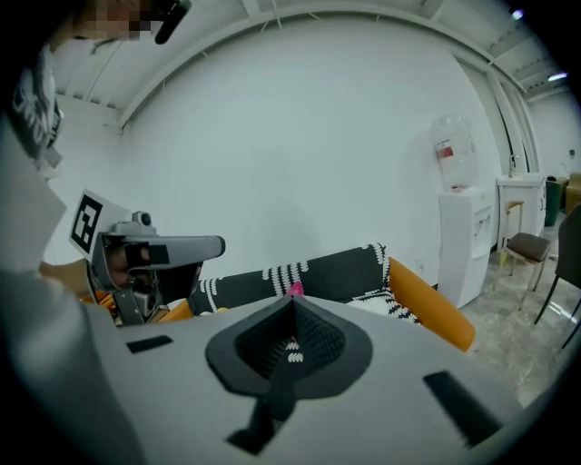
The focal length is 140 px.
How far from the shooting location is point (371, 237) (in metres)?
0.83

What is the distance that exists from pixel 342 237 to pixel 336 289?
0.33 m

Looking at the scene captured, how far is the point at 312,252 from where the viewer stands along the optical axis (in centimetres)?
88.4

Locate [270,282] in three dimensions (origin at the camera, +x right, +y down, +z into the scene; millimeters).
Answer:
(-160, 355, 872)

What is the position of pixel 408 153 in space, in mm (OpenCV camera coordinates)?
(775, -512, 693)

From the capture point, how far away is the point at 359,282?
2.519 ft

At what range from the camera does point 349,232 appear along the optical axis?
0.84 meters

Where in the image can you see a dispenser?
(459, 226)

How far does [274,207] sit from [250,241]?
291mm

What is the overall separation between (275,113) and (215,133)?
46.9cm

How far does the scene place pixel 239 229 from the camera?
914mm

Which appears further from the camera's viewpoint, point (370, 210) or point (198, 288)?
point (198, 288)

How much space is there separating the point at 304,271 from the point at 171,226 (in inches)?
47.62

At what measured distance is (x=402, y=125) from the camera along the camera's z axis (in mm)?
657

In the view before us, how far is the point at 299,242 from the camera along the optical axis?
88.3 cm

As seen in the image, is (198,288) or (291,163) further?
(198,288)

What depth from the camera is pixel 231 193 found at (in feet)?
2.88
